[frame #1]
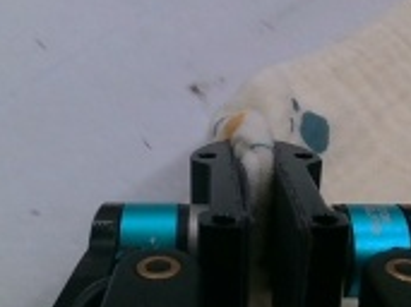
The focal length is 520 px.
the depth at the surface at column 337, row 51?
15.9 centimetres
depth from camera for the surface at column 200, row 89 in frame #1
17.6 centimetres
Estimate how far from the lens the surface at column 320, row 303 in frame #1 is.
7.9 centimetres
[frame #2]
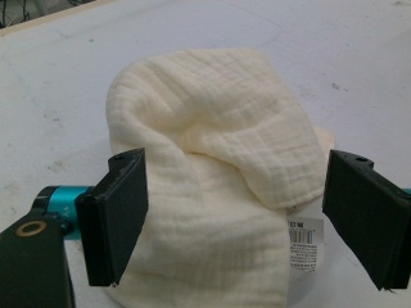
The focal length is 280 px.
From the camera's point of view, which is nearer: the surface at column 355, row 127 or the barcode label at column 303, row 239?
The barcode label at column 303, row 239
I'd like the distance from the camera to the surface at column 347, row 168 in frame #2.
8.8 centimetres
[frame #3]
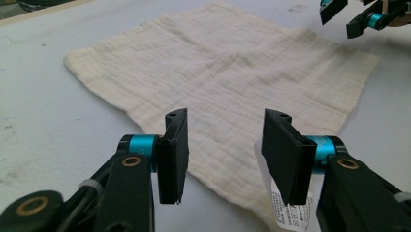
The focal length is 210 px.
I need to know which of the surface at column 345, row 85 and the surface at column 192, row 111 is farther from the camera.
The surface at column 345, row 85
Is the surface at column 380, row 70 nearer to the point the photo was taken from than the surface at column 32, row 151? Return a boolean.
False
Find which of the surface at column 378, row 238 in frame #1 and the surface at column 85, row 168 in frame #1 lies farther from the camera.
The surface at column 85, row 168 in frame #1
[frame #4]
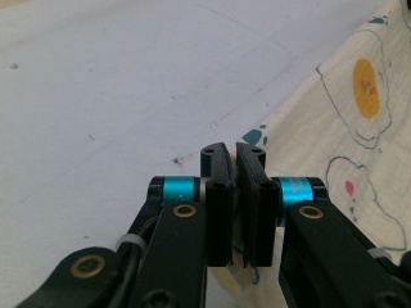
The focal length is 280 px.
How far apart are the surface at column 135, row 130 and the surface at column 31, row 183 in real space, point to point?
6.8 centimetres
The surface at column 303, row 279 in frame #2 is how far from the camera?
15.1 centimetres
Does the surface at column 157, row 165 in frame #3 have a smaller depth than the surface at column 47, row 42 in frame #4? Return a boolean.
True
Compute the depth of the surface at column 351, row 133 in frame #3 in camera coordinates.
19.9 centimetres
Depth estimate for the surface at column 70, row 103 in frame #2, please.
26.2 centimetres
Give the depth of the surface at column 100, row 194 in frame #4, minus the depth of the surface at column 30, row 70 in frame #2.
-14.8 centimetres
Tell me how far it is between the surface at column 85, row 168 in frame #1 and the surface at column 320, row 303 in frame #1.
9.6 centimetres
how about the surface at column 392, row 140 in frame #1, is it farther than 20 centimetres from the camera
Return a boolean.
False
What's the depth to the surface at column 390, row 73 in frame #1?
14.9 centimetres
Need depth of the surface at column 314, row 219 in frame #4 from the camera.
6.8 centimetres
